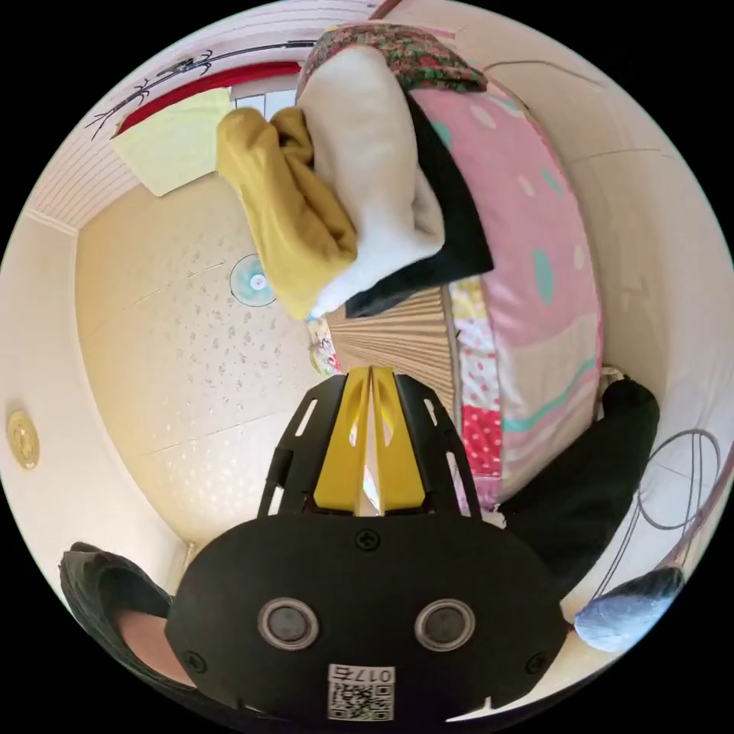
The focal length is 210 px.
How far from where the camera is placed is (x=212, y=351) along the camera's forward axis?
1.477m

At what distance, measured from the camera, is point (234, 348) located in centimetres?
153.5

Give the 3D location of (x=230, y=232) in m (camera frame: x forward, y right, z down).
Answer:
(1.300, -1.119, -1.135)

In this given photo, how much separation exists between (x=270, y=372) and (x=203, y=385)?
618 millimetres

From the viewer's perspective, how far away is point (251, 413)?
5.537ft

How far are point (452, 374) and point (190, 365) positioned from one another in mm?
1991

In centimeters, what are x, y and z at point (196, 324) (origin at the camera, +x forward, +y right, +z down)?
(138.4, -139.6, -39.1)

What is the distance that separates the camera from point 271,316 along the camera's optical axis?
158.1cm

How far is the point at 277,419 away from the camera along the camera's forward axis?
1772 mm

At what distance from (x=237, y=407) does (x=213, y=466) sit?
2.351 feet

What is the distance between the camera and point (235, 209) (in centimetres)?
125.7

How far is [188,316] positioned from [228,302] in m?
0.385

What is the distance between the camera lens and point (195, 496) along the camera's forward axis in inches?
64.03

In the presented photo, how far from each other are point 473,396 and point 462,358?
44mm

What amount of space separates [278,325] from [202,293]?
0.707 m

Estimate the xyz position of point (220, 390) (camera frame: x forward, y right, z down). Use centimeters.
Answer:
(156.1, -125.6, 15.0)

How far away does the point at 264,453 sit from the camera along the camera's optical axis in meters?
1.796

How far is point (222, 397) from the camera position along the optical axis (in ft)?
5.184
